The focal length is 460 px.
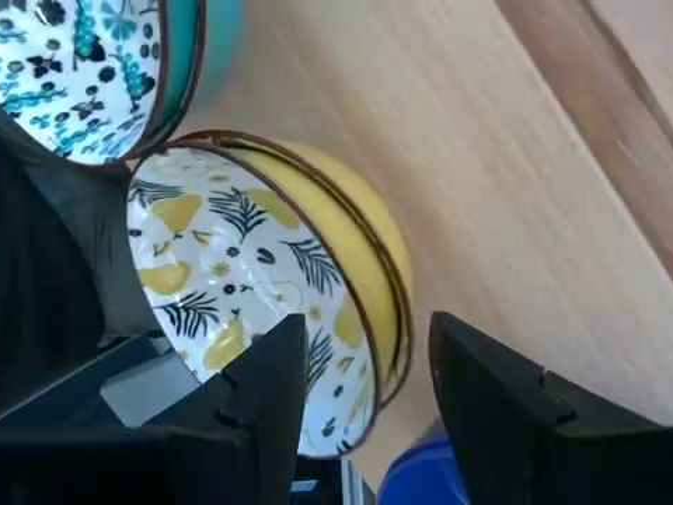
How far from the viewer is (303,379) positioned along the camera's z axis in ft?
0.313

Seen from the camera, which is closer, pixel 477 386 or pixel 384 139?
pixel 477 386

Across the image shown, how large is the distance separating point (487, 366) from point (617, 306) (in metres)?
0.107

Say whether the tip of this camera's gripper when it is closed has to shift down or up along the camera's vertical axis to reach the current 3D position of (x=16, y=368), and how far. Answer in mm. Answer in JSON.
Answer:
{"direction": "down", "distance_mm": 124}

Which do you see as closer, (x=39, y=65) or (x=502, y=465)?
(x=502, y=465)

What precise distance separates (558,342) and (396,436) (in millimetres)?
104

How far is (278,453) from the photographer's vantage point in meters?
0.073

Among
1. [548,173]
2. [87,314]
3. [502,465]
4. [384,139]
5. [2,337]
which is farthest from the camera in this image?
[87,314]

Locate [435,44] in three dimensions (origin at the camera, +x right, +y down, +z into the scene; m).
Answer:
(0.032, -0.068, 0.147)

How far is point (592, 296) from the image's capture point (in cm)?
15.7

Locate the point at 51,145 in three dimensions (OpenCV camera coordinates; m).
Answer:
(-0.110, -0.041, 0.172)

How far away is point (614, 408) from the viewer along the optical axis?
0.204ft

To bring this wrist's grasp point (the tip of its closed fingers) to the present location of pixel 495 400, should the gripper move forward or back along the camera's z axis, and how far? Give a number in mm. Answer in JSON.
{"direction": "back", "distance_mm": 38}

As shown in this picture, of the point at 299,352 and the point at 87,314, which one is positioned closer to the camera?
the point at 299,352

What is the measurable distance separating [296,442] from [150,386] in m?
0.663

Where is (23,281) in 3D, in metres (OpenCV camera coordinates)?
(-0.374, 0.034, 0.530)

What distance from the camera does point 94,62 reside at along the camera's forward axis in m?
0.188

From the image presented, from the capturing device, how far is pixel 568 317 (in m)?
0.164

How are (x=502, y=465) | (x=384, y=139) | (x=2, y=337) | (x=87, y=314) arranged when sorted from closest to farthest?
(x=502, y=465) → (x=384, y=139) → (x=2, y=337) → (x=87, y=314)

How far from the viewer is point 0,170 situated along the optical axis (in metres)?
0.549

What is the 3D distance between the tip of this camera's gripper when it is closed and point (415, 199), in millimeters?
78

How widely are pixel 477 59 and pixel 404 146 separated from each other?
37 mm

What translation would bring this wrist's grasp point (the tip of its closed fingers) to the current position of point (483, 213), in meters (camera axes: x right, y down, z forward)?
(0.044, -0.033, 0.054)

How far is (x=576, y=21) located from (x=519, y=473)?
0.531ft

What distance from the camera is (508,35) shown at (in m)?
0.138

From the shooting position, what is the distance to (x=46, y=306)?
21.91 inches
